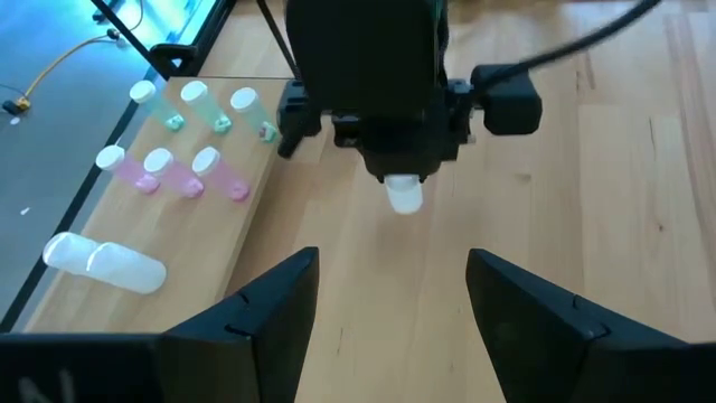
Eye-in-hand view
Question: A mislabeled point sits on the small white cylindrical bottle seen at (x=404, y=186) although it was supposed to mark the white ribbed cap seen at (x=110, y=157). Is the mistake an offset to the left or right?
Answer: Right.

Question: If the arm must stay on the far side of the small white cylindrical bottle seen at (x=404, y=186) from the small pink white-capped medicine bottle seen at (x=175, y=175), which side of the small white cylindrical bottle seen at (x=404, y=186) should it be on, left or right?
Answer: Right.

